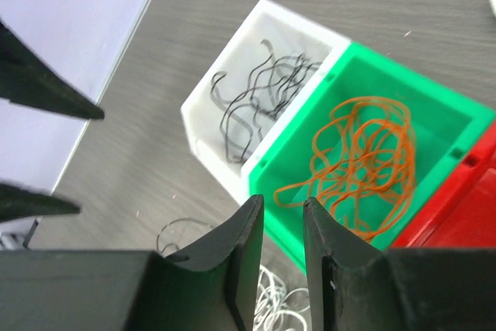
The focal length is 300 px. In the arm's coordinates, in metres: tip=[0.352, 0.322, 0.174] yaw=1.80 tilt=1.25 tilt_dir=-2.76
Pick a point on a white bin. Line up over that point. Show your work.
White bin: at (298, 36)
Where the gripper would land: (356, 236)
Gap right in the picture: about -0.023 m
Gap up in the picture: about 0.182 m
Picture right, in the arm's axes = (cos(yaw), sin(yaw)) = (cos(1.80), sin(1.80)) = (-0.227, 0.974)
Picture up, in the arm's axes = (-sin(yaw), cos(yaw)) = (-0.974, -0.227)
Move = gap right * picture right + gap up * picture up = -0.023 * (-0.227, 0.974) + 0.182 * (-0.974, -0.227) = (-0.172, -0.064) m
Goal = tip + move = (0.352, 0.322) + (-0.172, -0.064) = (0.180, 0.258) m
Length of the move = sqrt((-0.172)^2 + (-0.064)^2) = 0.184 m
Lined up already (within 0.02 m)? 0.184 >= 0.02, so no
